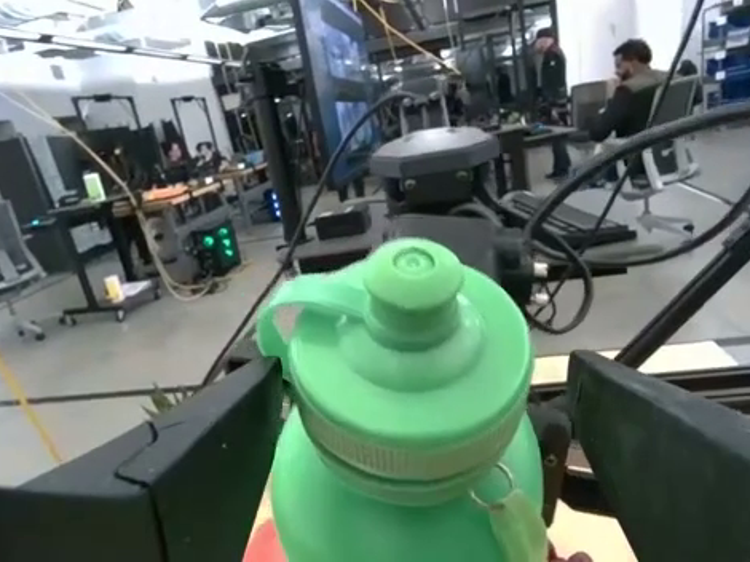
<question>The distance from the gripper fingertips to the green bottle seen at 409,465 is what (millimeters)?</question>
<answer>Estimated at 23 millimeters.</answer>
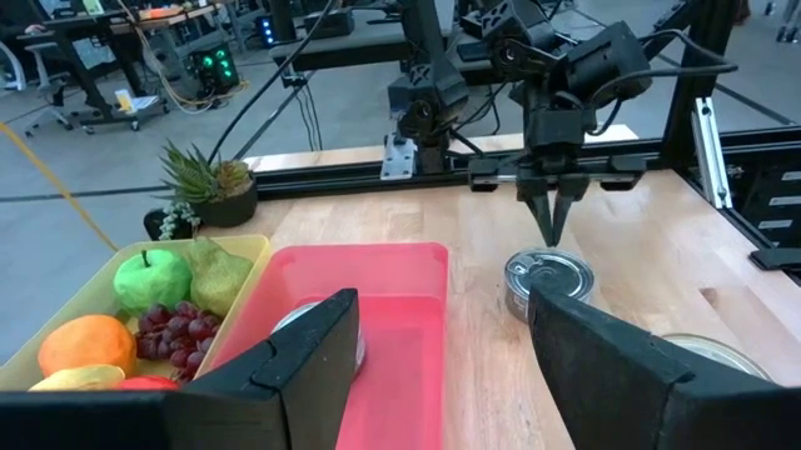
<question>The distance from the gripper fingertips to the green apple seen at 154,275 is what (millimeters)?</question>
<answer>Estimated at 414 millimeters.</answer>
